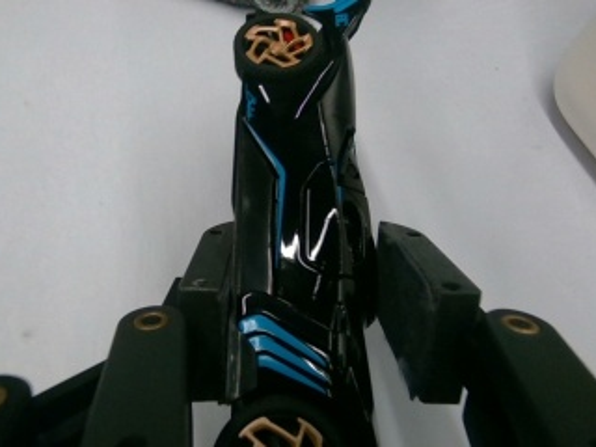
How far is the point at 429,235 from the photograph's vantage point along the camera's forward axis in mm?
159

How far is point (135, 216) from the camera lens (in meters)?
0.142

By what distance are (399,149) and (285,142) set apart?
0.100 metres

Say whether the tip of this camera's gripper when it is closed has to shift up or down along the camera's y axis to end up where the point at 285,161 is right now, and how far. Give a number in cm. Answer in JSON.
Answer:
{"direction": "up", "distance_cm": 1.9}

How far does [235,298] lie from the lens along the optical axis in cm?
7.6

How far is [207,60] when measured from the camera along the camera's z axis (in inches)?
7.00

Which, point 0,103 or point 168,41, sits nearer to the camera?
point 0,103

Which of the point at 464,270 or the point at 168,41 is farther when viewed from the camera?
the point at 168,41

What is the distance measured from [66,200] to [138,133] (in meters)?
0.038

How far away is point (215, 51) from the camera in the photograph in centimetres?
18.0

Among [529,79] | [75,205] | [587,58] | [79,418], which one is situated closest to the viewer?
[79,418]

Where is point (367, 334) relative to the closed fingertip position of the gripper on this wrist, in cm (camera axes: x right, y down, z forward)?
(2.0, 2.7, 1.2)

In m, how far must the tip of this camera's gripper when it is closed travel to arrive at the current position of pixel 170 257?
0.052

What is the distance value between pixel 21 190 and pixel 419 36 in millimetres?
192

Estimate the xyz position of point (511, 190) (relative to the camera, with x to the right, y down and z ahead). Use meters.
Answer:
(0.088, -0.014, 0.174)

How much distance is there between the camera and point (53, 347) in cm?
12.0

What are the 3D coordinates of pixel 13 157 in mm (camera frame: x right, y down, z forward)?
(-106, -25, 143)

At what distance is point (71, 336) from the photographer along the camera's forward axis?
0.122 m

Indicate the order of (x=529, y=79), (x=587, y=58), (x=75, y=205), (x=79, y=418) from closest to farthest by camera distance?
(x=79, y=418)
(x=75, y=205)
(x=587, y=58)
(x=529, y=79)

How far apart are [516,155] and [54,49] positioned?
0.675ft

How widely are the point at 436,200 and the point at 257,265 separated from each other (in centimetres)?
10.9

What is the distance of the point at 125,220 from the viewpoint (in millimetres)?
141

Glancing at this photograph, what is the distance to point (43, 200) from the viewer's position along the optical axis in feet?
0.455

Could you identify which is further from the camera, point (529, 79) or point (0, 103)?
point (529, 79)

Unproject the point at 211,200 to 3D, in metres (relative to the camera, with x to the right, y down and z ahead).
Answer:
(-0.033, -0.009, 0.150)

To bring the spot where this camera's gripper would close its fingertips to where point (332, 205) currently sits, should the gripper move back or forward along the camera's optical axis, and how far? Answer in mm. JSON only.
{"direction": "back", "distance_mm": 29}

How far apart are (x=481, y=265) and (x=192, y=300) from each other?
12.3 centimetres
